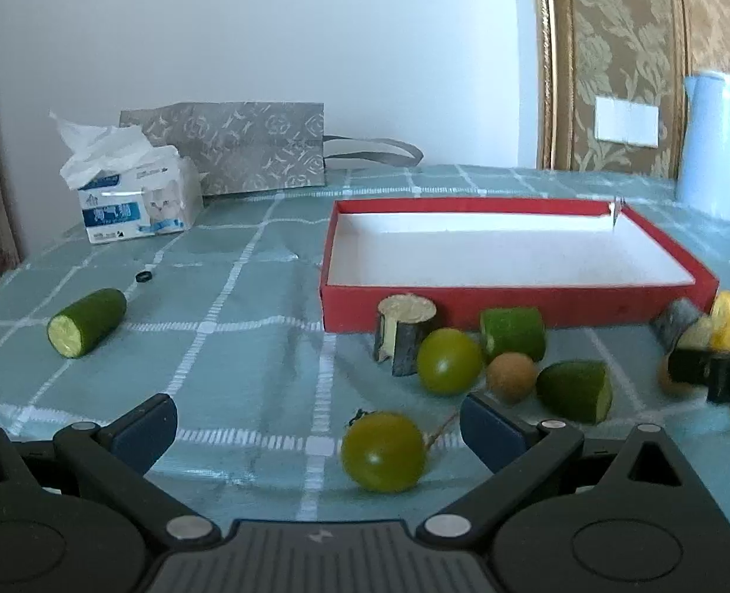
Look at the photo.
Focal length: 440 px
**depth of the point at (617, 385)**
It's about 231 mm away.

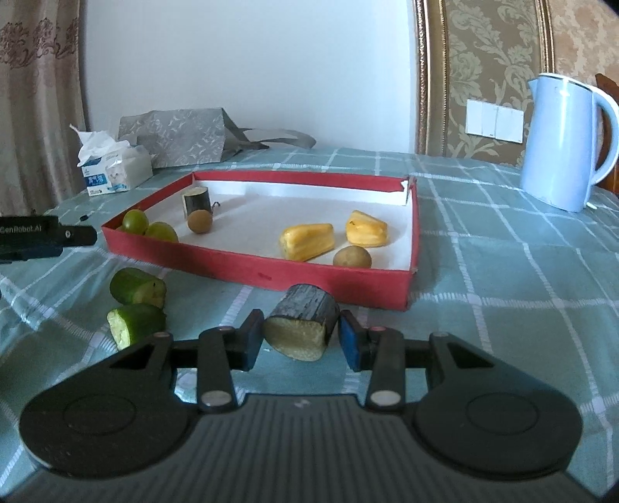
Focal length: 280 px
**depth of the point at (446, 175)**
It's about 461 mm away.

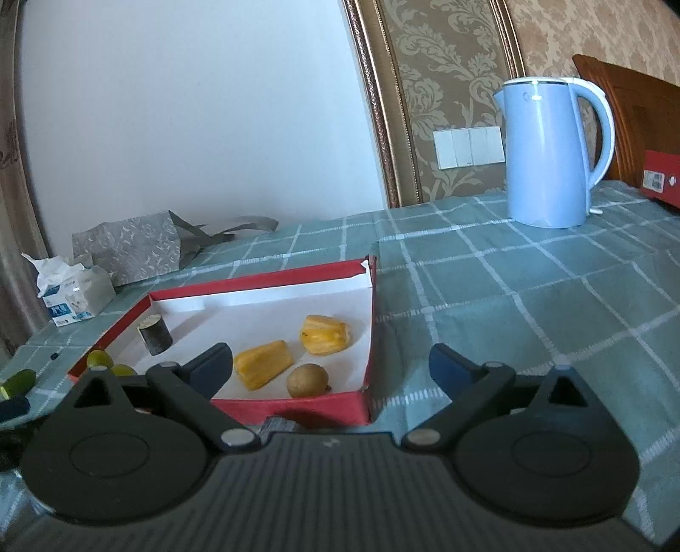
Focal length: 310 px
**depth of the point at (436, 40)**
It's about 559 mm away.

